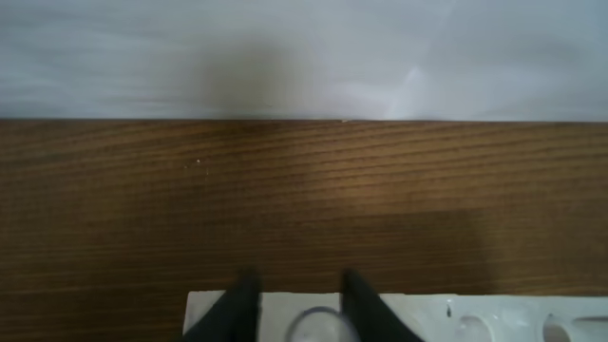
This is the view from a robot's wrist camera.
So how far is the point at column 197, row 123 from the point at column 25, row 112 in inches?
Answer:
5.0
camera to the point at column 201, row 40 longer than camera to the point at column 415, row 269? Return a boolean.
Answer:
false
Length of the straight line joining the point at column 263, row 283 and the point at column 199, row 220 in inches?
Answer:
2.4
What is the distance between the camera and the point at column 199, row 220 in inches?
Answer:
8.3
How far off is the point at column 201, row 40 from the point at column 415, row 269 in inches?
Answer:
7.9
